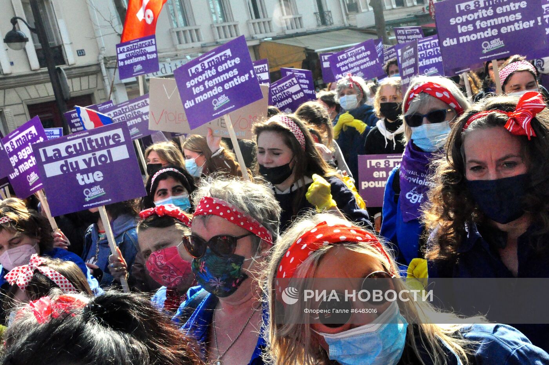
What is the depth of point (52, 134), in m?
7.480
